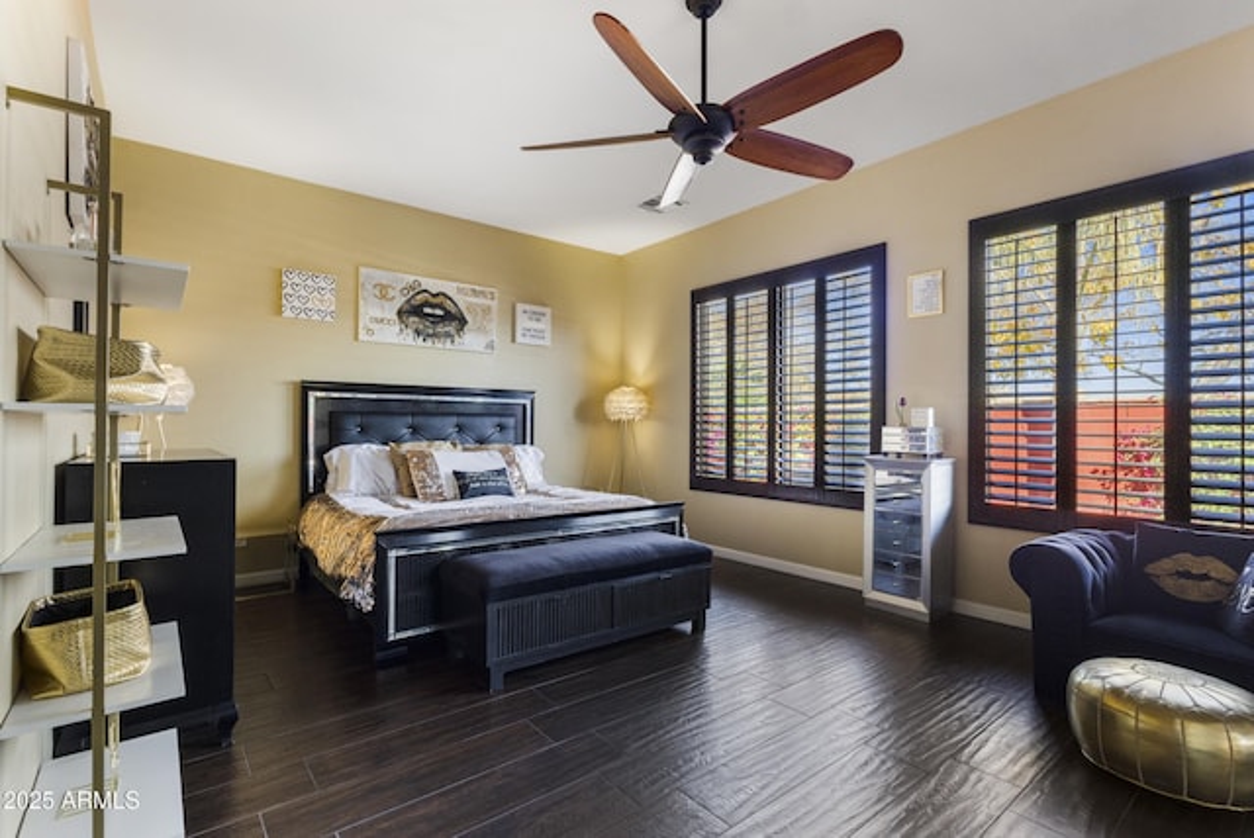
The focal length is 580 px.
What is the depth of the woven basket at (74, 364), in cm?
131.8
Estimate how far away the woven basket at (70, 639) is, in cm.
133.2
